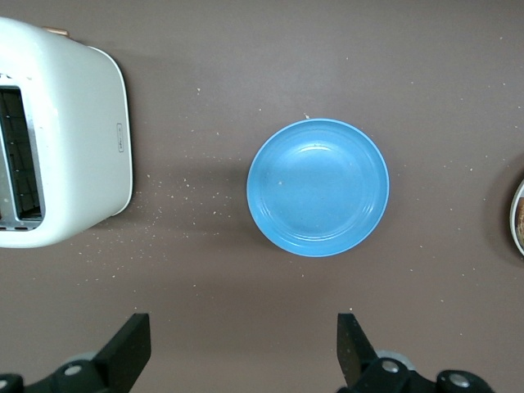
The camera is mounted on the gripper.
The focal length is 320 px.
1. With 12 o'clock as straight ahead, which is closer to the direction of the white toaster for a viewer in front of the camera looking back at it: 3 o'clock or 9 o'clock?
3 o'clock
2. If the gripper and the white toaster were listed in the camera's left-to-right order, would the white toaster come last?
no
